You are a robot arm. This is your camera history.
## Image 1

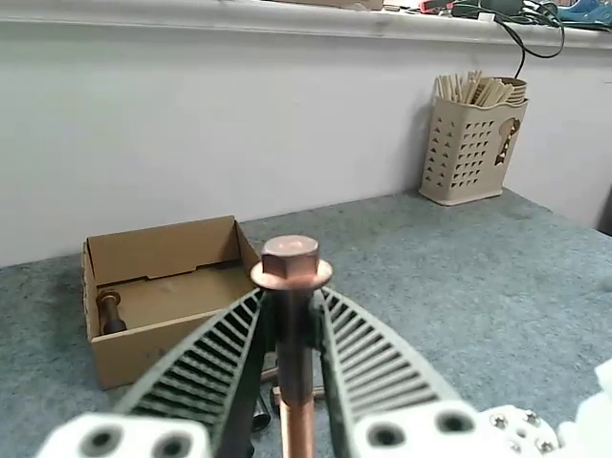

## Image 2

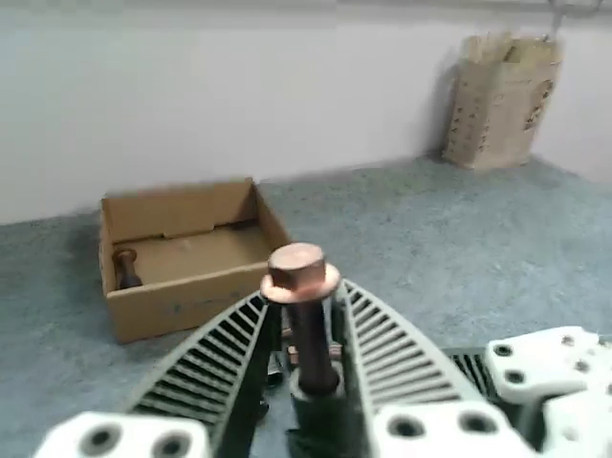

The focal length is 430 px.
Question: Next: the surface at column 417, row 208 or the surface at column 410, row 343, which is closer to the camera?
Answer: the surface at column 410, row 343

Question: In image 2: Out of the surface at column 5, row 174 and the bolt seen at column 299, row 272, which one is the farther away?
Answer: the surface at column 5, row 174

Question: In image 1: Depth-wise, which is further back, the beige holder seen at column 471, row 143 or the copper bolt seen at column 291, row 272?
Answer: the beige holder

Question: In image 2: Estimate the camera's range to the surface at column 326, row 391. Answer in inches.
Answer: 4.9 inches

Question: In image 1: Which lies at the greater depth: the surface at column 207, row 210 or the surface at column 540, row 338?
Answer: the surface at column 207, row 210

